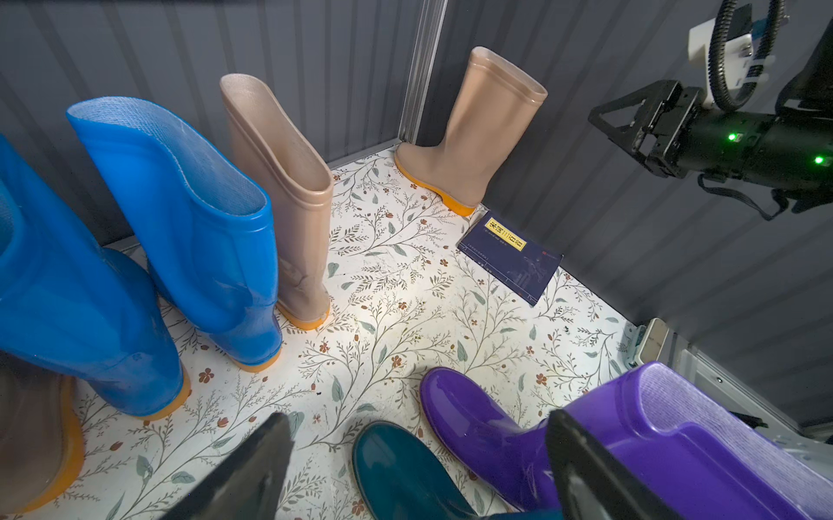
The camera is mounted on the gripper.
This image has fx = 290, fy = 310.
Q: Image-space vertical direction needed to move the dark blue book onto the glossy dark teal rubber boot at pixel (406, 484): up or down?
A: down
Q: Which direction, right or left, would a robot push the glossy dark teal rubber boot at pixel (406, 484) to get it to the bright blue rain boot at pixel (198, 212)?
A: left
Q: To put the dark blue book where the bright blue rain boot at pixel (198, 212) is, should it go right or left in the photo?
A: left
